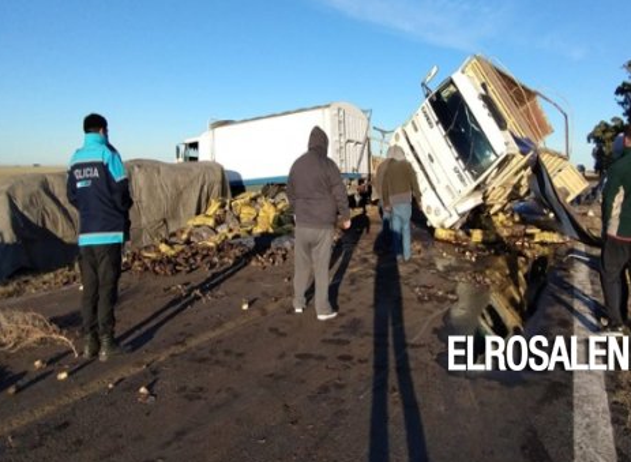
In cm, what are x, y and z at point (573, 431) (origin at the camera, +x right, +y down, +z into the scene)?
(167, 129, 319)

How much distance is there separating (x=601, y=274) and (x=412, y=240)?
19.2 ft

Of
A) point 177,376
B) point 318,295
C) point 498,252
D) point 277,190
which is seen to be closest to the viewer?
point 177,376

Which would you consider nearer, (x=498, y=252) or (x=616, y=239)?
(x=616, y=239)

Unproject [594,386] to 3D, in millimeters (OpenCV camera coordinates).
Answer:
(2193, 1217, 3845)

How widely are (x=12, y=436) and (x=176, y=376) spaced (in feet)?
3.84

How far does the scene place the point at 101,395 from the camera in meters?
4.01

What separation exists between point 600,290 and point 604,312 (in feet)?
3.56

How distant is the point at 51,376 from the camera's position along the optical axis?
4.41 metres

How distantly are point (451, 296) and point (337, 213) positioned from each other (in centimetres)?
202

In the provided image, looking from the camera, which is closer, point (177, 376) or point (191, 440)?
point (191, 440)

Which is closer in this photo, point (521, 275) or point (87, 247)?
point (87, 247)

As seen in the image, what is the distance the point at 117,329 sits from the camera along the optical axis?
18.4ft

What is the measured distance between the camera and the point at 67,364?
466 centimetres

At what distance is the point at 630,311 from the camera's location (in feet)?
18.4

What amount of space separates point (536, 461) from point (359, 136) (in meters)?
15.4

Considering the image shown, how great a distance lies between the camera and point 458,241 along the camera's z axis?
10286mm

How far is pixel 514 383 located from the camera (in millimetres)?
3947

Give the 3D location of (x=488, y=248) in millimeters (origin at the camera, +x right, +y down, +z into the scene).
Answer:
(3513, 355, 9950)

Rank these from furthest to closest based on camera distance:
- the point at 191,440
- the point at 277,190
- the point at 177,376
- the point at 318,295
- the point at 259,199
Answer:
the point at 277,190
the point at 259,199
the point at 318,295
the point at 177,376
the point at 191,440

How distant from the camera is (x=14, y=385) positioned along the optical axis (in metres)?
4.26

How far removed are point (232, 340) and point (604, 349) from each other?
3.58 m

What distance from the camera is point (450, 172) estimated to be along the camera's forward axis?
33.5ft
